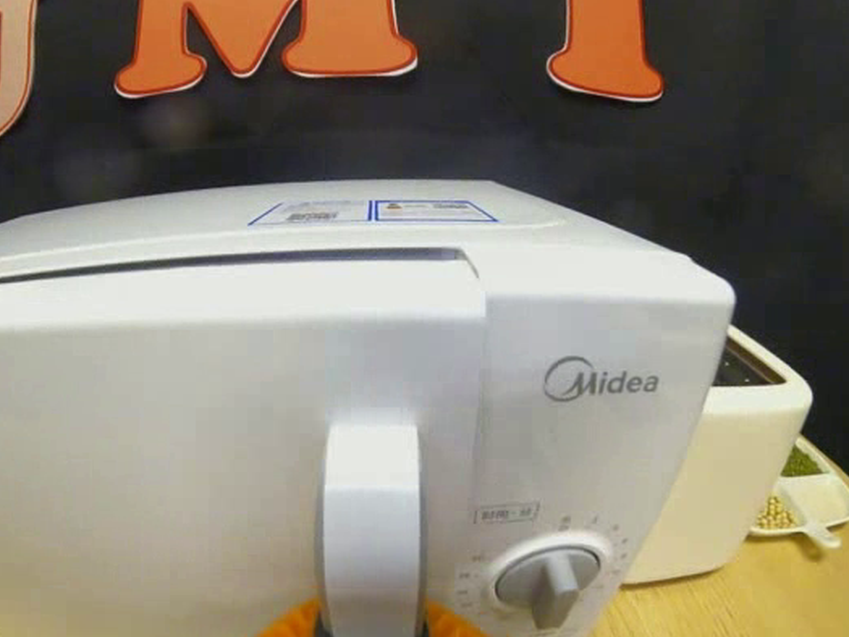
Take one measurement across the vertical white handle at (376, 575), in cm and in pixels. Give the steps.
Real size: about 2.0 cm
Opposite edges: (323, 577), (419, 574)
Size in the image = sqrt((419 - 323)^2 + (577 - 574)^2) = 96 px
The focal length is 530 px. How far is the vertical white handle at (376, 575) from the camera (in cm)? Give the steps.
Distance from the camera = focal length * real size / size in the image = 530 * 2.0 / 96 = 11.0 cm
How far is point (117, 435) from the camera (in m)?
0.126
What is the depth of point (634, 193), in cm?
52.7
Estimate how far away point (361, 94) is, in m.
0.489
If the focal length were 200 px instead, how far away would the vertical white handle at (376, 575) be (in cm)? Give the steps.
Distance from the camera = focal length * real size / size in the image = 200 * 2.0 / 96 = 4.2 cm
